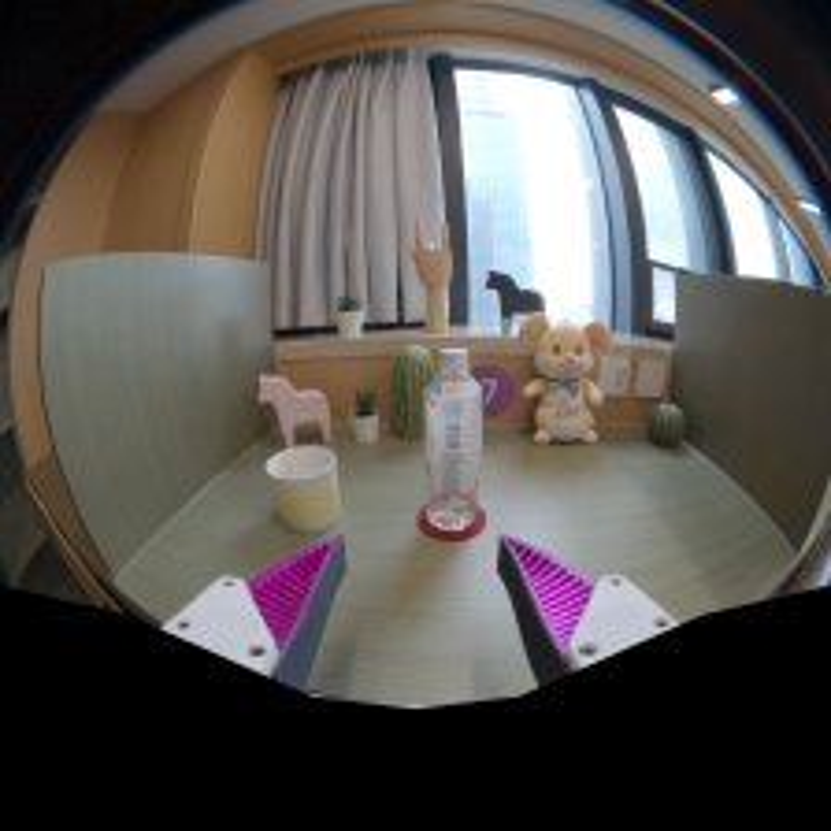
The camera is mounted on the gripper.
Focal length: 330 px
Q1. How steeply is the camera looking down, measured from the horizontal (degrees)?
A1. 19

